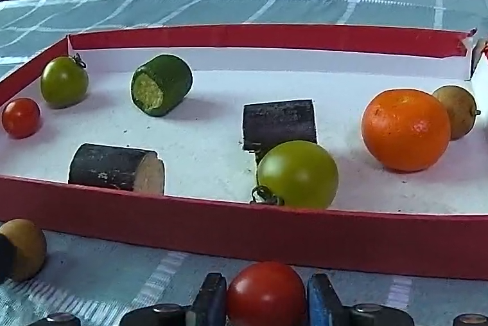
Prompt: Turning the photo upside down by flipping it top to bottom, on which side would the smooth orange at (404,126) appear, right or left?
Response: Right.

Prompt: When the smooth orange at (404,126) is dragged toward the photo's centre, which side of it trails, right or left?
Response: Right.

Prompt: Nudge the dull brown round fruit at (458,100) a little leftward in the picture: are the red tomato at (265,303) and the dull brown round fruit at (458,100) then further apart or closer together?
Response: Closer together.

Prompt: From the viewpoint of someone facing the lens, which side is the red tomato at (265,303) on when compared to the dull brown round fruit at (458,100), right or left?
Response: Right.

